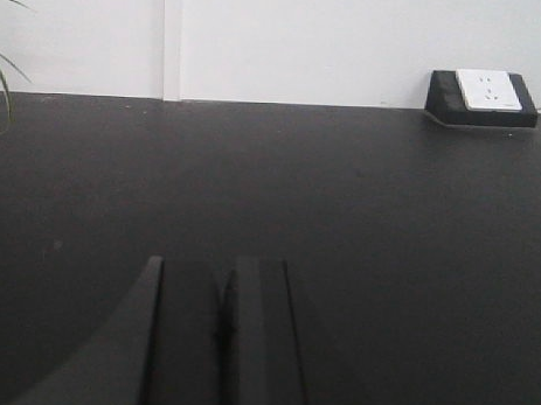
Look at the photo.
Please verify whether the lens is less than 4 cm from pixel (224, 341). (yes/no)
no

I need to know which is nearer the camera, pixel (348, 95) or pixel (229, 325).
pixel (229, 325)

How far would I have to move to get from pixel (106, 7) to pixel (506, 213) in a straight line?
roughly 61.8 cm

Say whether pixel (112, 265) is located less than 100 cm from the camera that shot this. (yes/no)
yes

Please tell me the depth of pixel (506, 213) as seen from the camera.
roughly 61.6 cm

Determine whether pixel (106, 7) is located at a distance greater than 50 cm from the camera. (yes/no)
yes

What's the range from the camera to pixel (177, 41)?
roughly 87.9 cm

